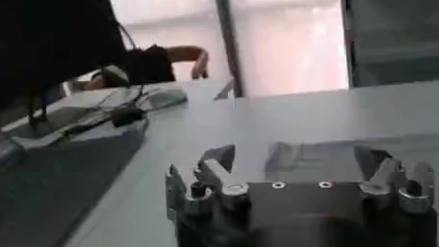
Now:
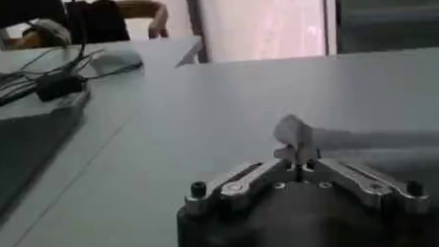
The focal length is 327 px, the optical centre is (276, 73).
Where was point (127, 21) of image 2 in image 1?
[174, 65]
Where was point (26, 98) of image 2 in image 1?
[104, 124]
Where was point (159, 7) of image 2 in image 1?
[201, 52]
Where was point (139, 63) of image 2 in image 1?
[184, 99]
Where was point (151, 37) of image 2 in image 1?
[194, 77]
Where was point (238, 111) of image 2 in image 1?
[256, 132]
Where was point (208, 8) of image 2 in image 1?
[243, 50]
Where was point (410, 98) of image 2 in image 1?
[387, 122]
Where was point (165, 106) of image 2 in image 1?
[203, 130]
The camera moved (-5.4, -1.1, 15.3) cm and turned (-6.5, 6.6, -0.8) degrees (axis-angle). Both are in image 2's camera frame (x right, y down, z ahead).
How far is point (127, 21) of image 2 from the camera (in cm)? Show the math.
Match in image 1: (174, 65)
Lens distortion: small
Corrected for the turn = (174, 65) rotated by (6.5, -6.6, 0.8) degrees = (130, 25)
Parallax in y = 25 - 21 = 4 px, too small to triangulate
Estimated depth ≈ 179.9 cm
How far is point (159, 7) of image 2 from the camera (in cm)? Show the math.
Match in image 1: (201, 52)
Lens distortion: small
Corrected for the turn = (201, 52) rotated by (6.5, -6.6, 0.8) degrees = (159, 12)
Parallax in y = 12 - 7 = 5 px, too small to triangulate
Estimated depth ≈ 154.9 cm
